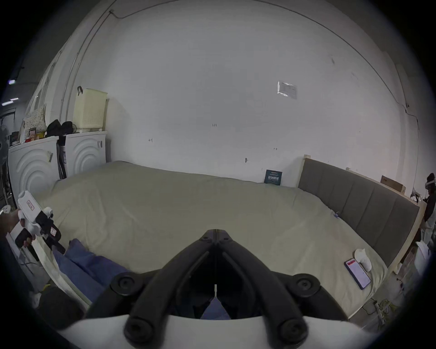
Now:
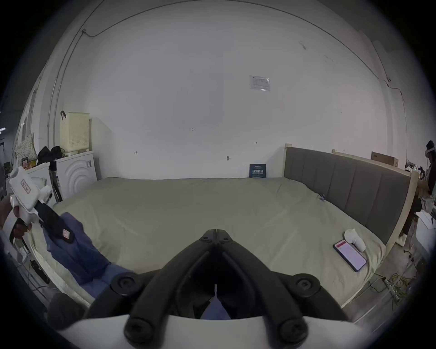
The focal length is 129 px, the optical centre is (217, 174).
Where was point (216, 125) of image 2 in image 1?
[238, 124]
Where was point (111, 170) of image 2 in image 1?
[122, 154]
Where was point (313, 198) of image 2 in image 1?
[328, 213]
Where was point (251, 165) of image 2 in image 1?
[267, 171]
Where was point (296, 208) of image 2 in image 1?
[311, 221]
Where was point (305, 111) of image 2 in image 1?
[326, 125]
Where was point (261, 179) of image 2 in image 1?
[276, 187]
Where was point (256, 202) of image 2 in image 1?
[274, 210]
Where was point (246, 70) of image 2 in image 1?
[275, 75]
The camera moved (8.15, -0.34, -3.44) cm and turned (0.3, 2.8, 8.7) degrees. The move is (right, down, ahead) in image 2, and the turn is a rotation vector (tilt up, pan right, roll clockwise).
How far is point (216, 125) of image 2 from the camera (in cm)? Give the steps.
Same point in image 1: (238, 124)
Lens distortion: small
With the camera's turn undone = (238, 124) rotated by (-0.3, -2.8, -8.7) degrees = (224, 123)
Parallax in x = 224 - 216 = 8 px, too small to triangulate
Depth by eye ≈ 115.4 cm
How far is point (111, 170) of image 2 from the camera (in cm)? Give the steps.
Same point in image 1: (122, 154)
Lens distortion: too large to triangulate
Depth by eye ≈ 121.0 cm
